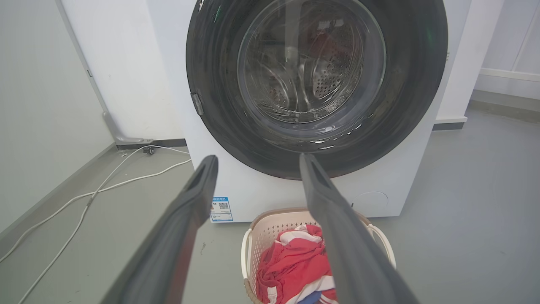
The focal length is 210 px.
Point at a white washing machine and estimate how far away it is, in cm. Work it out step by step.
Pixel: (308, 76)
Edges: (179, 111), (436, 111)
Size in pixels = 436 - 179 = 257 px
Actual size ≈ 59.2 cm
Depth = focal length * actual size / size in pixels = 210 * 59.2 / 257 = 48.4 cm
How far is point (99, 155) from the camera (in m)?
1.060
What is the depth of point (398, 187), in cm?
57.9
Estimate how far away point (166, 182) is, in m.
0.939
